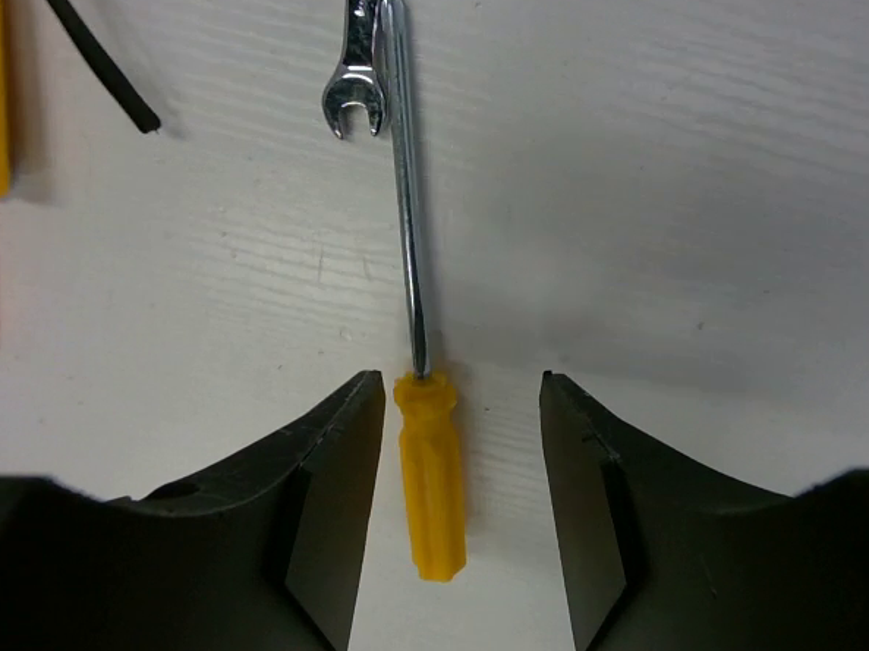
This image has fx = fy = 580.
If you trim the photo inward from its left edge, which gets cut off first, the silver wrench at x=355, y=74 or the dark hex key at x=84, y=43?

the dark hex key

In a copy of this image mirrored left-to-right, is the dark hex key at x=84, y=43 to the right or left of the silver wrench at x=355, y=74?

right

